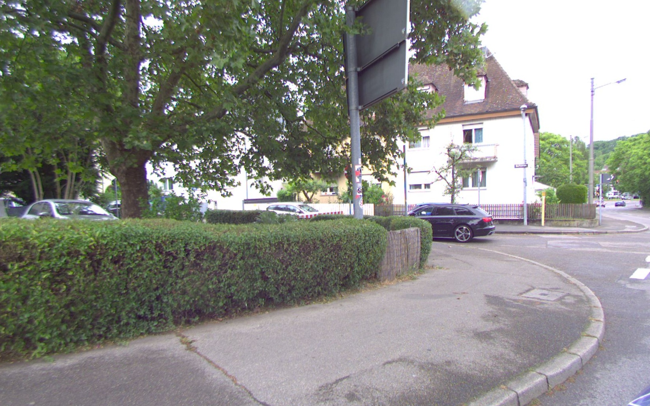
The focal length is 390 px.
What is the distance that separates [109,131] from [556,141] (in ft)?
259

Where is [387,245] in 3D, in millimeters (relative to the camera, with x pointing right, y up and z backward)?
(1080, -712, -6821)

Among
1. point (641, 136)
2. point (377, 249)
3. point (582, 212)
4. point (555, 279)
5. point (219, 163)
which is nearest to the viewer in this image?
point (377, 249)

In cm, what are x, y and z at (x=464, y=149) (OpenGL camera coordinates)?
(813, 297, -2297)

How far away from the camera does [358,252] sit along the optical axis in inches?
228

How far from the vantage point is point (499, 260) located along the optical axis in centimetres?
943

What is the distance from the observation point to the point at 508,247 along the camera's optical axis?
13.3 metres

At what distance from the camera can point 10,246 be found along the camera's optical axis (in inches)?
125

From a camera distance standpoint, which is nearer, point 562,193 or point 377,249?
point 377,249

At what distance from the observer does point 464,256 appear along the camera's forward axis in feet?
33.1

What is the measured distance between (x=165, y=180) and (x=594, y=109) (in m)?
29.5

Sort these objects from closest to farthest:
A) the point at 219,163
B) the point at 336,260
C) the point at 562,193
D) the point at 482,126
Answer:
the point at 336,260
the point at 219,163
the point at 482,126
the point at 562,193

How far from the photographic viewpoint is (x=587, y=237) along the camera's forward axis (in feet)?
53.3

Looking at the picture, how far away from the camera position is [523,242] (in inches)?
562

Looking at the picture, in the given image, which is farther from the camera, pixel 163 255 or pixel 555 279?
pixel 555 279

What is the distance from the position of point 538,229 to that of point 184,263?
1893 centimetres

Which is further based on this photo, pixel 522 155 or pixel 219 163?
pixel 522 155

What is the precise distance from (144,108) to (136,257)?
5.48 metres

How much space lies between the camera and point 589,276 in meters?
8.31

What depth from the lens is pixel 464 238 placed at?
1521 centimetres

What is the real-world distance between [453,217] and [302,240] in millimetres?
11683

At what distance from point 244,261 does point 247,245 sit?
0.27 meters

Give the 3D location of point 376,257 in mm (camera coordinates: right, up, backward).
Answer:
(797, -815, -6146)
